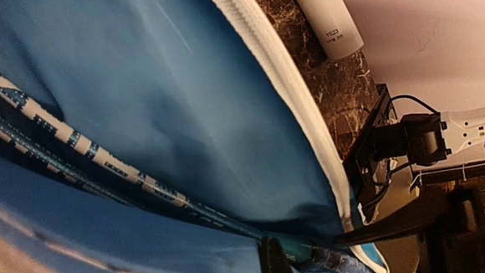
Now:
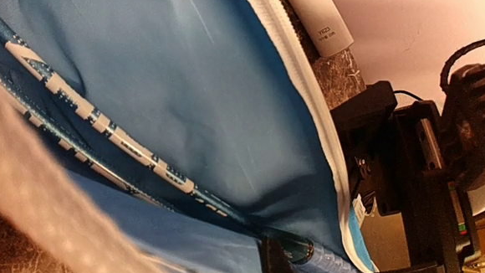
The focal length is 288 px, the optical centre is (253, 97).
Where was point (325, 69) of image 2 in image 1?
[332, 71]
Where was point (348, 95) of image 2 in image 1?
[355, 99]
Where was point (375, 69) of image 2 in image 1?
[387, 71]
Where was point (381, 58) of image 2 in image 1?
[393, 58]
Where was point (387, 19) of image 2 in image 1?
[401, 18]
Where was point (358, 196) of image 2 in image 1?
[359, 204]
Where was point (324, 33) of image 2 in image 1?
[332, 35]
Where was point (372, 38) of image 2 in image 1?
[384, 37]
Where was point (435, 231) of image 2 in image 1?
moved
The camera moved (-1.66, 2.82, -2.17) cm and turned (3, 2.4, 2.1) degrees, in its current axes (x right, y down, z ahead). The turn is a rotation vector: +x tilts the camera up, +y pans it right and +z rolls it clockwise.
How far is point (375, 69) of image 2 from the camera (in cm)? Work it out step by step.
Match in image 1: (387, 71)
Lens distortion: too large to triangulate
Estimated depth ~ 69.9 cm
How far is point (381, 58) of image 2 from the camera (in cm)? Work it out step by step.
Match in image 1: (393, 58)
Lens distortion: too large to triangulate
Estimated depth ~ 67.9 cm
